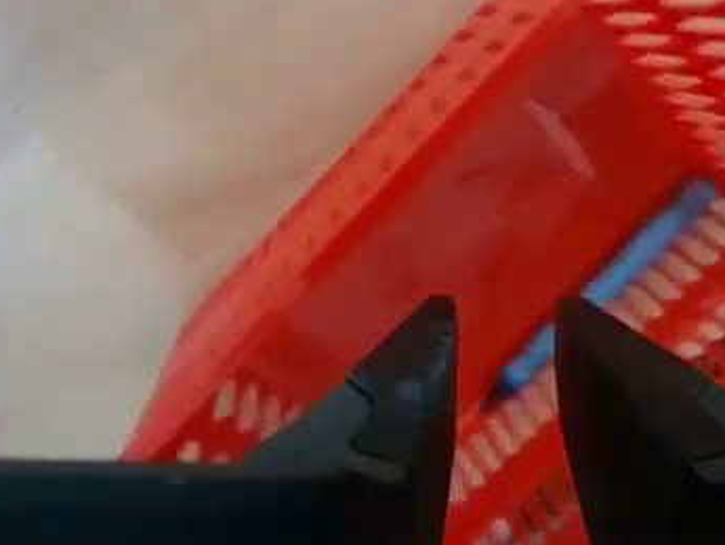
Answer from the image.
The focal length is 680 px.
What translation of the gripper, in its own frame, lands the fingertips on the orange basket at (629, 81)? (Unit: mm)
Right by 35 mm, up by 27 mm and forward by 78 mm.
